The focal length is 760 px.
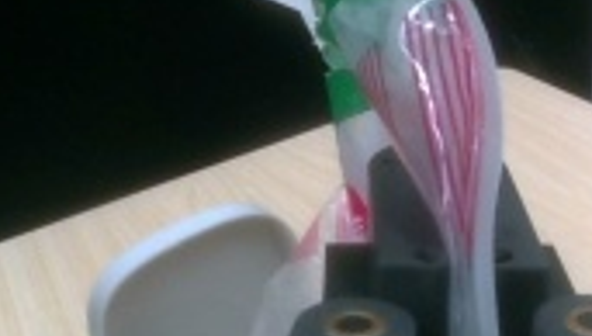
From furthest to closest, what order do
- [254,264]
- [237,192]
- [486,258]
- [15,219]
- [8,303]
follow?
[15,219] > [237,192] > [8,303] > [254,264] > [486,258]

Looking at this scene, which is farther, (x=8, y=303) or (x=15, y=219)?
(x=15, y=219)

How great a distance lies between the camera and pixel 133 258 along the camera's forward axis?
0.233 meters

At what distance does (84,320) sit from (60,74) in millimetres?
523

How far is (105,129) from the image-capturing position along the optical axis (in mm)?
999

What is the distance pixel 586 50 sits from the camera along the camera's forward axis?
147.9 centimetres

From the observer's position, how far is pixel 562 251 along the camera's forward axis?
485 millimetres

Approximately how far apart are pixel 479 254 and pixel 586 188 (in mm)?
501

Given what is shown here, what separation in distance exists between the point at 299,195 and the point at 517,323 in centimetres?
50.7

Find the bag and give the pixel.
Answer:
[441, 133]

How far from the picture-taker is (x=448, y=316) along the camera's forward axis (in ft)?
0.262

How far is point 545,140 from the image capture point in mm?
611

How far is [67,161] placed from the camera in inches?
39.27

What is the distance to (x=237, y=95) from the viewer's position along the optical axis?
3.450 feet

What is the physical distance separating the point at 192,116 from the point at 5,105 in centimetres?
23.3

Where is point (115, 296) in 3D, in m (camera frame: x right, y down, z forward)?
(-0.053, 0.038, 0.229)

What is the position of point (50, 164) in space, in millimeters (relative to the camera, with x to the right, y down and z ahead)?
(-310, -5, 989)

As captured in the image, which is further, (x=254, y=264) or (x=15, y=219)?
(x=15, y=219)
